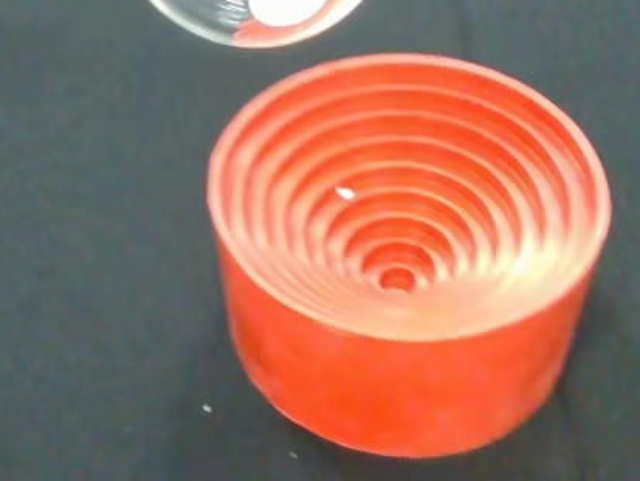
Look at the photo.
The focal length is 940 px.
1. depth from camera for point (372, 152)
Its depth is about 0.259 meters.
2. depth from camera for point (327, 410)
Its depth is about 0.230 meters.
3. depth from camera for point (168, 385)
Its depth is about 0.254 meters.
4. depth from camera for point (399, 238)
Its depth is about 0.263 meters.
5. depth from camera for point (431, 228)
Its depth is about 0.261 meters.
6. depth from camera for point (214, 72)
Its depth is about 0.341 meters.
